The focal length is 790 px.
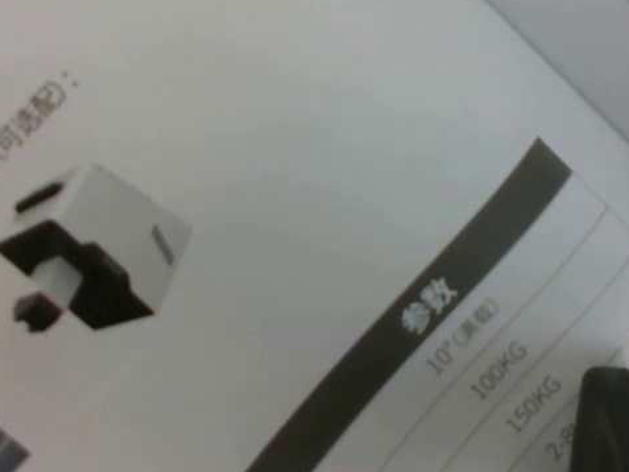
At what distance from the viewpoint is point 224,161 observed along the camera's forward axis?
0.111m

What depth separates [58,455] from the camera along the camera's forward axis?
0.104m

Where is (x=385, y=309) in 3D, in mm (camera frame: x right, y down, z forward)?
(10, 11, 114)

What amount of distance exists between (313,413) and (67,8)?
0.211 feet

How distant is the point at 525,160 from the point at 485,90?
1.2 centimetres

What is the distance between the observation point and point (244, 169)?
11.1 cm

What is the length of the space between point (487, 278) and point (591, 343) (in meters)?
0.019

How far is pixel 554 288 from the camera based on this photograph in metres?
0.121

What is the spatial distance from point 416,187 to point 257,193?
0.024 m

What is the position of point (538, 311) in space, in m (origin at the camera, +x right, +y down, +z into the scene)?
(0.034, 0.011, 0.120)

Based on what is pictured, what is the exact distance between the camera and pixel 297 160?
0.372ft

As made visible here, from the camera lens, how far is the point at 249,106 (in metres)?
0.112

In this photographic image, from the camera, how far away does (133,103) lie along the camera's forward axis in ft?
0.357

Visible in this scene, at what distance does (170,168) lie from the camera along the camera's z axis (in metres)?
0.109

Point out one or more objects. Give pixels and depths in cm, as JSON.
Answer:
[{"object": "printed table", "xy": [489, 368], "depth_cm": 11.7}]
